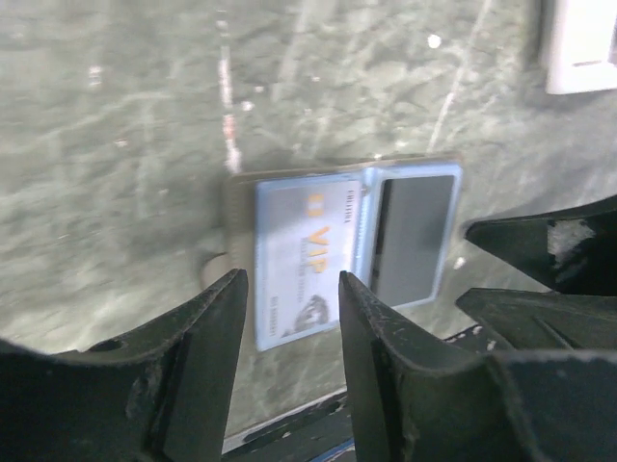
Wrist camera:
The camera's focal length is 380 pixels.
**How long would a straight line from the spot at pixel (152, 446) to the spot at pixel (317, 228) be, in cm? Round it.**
14 cm.

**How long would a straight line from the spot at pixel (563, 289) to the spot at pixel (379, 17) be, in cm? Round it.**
21 cm.

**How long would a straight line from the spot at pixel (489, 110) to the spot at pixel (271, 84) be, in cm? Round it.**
15 cm.

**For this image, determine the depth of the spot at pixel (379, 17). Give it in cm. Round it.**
18 cm.

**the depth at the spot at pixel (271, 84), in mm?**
167 mm.

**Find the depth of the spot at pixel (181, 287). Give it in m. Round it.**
0.18 m.

